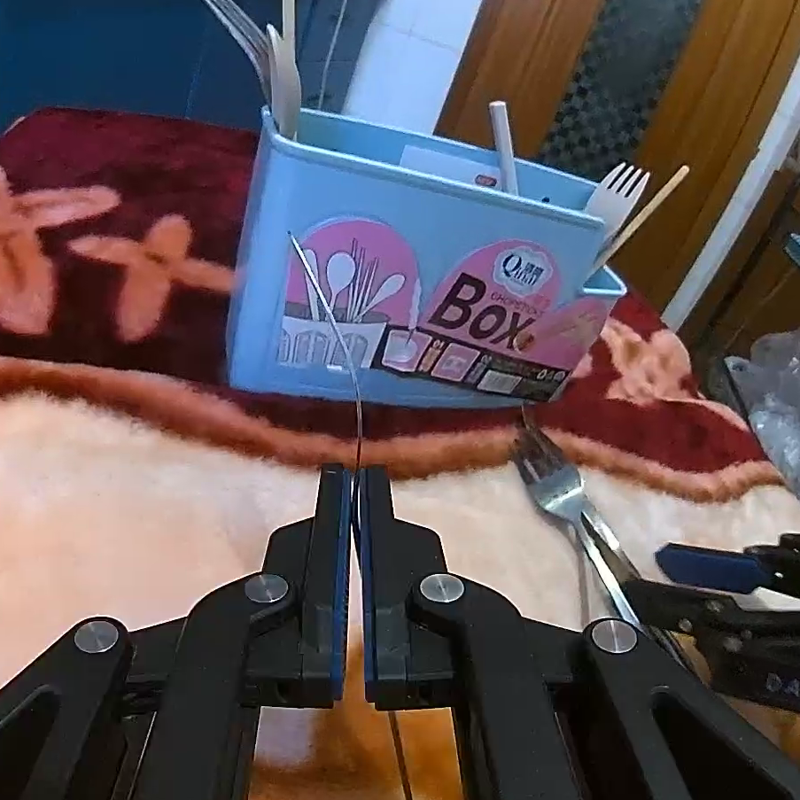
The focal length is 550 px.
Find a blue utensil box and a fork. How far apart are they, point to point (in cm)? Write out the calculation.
Blue utensil box: pixel (467, 292), depth ≈ 22.4 cm
Fork: pixel (555, 484), depth ≈ 23.1 cm
Offset across the image ≈ 9.6 cm
Depth offset = 23.1 − 22.4 = 0.7 cm
Distance = √(offset across the image² + depth offset²) = √(9.6² + 0.7²) = 9.6 cm
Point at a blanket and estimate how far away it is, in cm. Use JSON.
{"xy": [19, 444], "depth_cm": 16.9}
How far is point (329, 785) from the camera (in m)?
0.12
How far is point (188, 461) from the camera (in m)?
0.19
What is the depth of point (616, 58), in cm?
119.1
